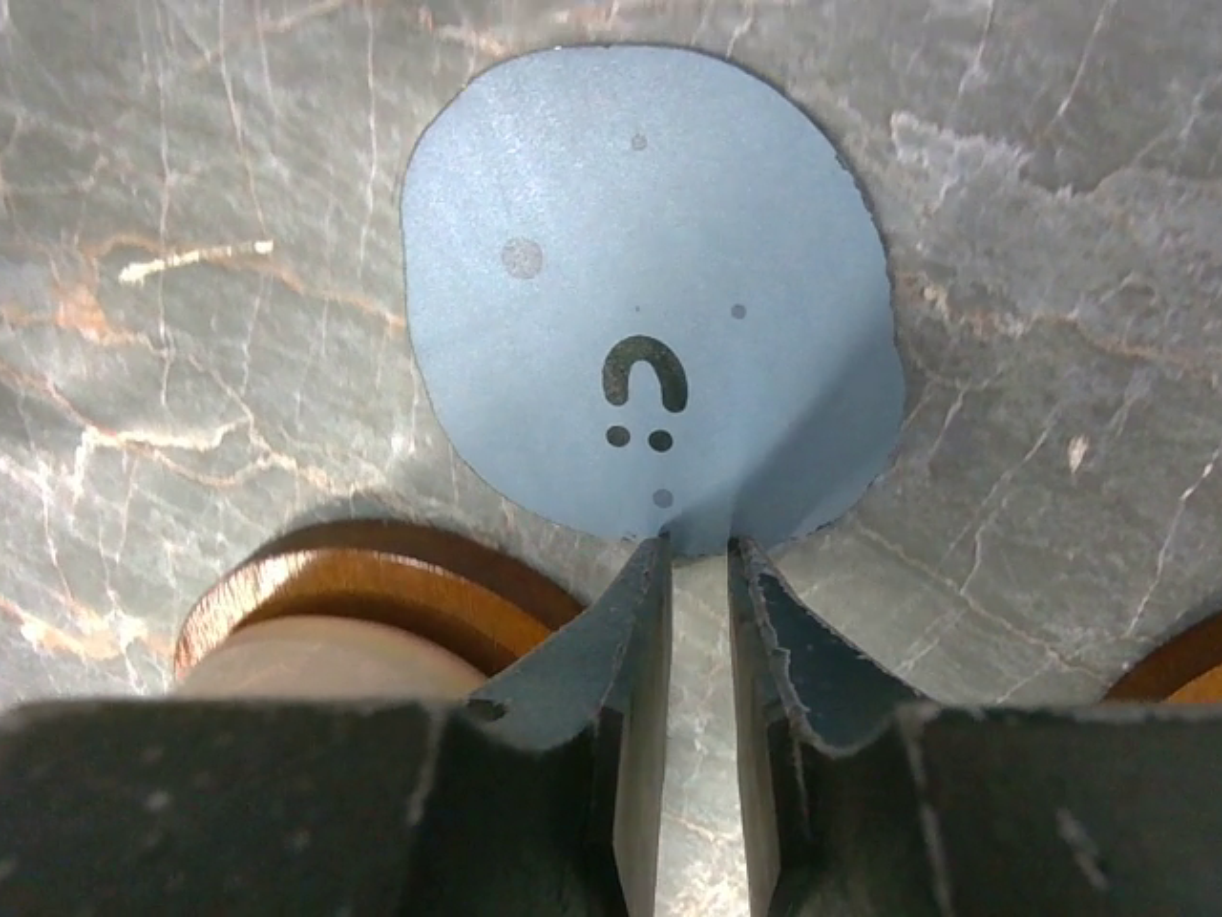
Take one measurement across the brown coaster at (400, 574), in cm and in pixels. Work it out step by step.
Actual size ≈ 7.7 cm
Edges: (199, 600), (571, 597)
Size in the image = sqrt((571 - 199)^2 + (600 - 597)^2) = 372 px
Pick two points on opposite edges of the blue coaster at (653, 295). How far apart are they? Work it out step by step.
Actual size ≈ 8.1 cm
Edges: (411, 334), (885, 264)
Size in the image = sqrt((885 - 411)^2 + (334 - 264)^2) = 479 px
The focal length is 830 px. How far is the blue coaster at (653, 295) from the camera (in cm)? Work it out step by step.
Distance = focal length * actual size / size in the image = 830 * 8.1 / 479 = 14.0 cm
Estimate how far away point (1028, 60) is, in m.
0.111
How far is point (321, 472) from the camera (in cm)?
16.1
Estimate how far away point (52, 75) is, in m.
0.135
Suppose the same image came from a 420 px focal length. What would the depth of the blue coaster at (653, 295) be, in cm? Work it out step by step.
Distance = focal length * actual size / size in the image = 420 * 8.1 / 479 = 7.1 cm
